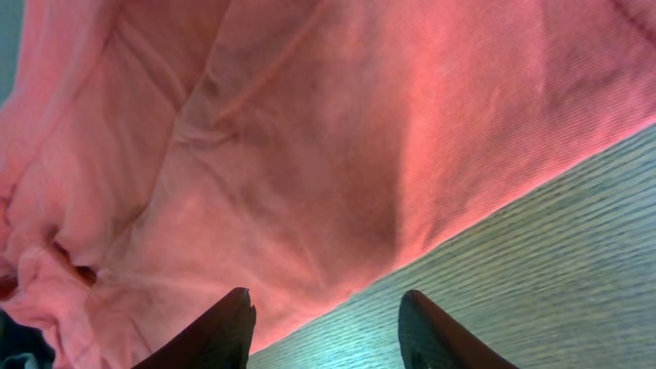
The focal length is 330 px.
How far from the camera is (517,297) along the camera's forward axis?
130 mm

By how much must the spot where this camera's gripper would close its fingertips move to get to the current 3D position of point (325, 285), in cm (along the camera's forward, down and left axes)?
(8.4, 2.0, 0.0)

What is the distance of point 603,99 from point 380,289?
0.374 feet

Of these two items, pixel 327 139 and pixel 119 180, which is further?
pixel 119 180

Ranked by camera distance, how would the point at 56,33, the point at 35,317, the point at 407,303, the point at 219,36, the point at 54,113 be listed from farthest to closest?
1. the point at 35,317
2. the point at 54,113
3. the point at 56,33
4. the point at 219,36
5. the point at 407,303

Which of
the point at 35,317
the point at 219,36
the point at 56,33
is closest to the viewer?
the point at 219,36

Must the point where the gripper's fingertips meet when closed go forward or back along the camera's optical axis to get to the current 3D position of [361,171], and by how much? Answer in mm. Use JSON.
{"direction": "forward", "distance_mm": 52}

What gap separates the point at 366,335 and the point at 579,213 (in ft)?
0.377

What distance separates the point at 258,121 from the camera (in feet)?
0.547

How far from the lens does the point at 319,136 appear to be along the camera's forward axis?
0.152m

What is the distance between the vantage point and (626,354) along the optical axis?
0.382ft

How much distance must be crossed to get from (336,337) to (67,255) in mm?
330

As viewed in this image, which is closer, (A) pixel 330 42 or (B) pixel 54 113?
(A) pixel 330 42

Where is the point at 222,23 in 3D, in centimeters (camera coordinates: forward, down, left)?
(15.9, -7.7, 4.9)

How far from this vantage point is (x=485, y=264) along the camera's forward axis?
0.132m

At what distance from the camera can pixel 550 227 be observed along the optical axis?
116mm

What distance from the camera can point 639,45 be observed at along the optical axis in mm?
90

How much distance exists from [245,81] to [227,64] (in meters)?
0.014

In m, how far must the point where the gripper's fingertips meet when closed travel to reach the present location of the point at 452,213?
0.066

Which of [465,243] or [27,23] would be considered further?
[27,23]

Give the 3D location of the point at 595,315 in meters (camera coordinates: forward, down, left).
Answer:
(0.117, 0.047, -0.096)

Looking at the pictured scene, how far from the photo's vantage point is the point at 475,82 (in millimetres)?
113

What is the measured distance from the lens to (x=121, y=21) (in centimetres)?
19.6

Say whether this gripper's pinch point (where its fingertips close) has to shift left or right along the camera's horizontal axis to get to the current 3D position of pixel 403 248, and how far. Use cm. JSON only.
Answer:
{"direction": "right", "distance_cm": 3.5}

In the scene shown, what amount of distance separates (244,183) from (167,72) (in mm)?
79

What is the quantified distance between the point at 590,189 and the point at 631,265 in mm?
29

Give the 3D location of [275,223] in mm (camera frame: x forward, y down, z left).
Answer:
(183, 22, 27)
